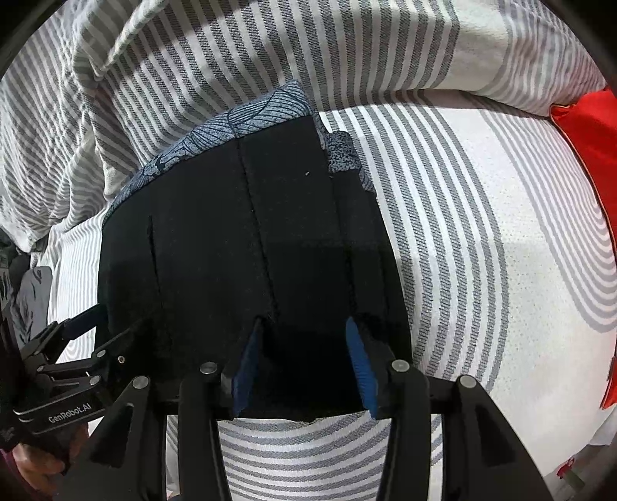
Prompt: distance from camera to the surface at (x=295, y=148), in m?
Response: 0.122 m.

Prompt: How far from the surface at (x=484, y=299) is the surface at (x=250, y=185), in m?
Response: 0.179 m.

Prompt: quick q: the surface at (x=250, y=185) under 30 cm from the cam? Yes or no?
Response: Yes.

